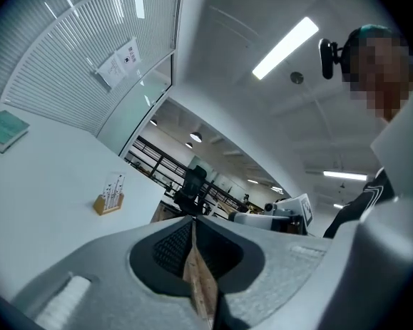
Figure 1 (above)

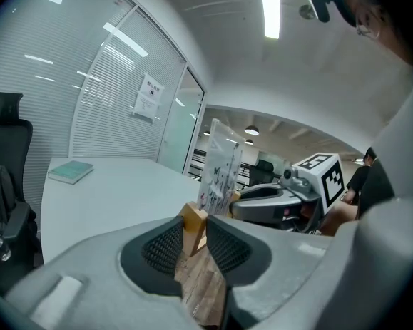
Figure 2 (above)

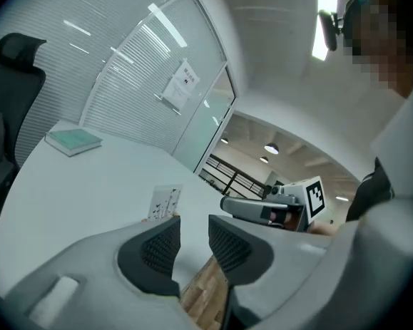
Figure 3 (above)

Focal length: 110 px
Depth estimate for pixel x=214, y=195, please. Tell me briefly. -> 2.4 feet.
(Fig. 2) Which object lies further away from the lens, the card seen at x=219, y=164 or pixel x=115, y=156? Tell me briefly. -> Pixel x=115, y=156 is farther.
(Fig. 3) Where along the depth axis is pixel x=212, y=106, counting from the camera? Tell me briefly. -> Roughly 5.6 feet.
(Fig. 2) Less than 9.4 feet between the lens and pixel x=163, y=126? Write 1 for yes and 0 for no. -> 1
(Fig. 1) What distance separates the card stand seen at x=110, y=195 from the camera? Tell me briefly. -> Somewhere near 0.9 feet.
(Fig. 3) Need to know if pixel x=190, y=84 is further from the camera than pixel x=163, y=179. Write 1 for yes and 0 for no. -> 1
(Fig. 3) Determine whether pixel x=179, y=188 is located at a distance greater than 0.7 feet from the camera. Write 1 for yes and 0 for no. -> 1
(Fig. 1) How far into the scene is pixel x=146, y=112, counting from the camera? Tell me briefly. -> Around 6.2 feet.
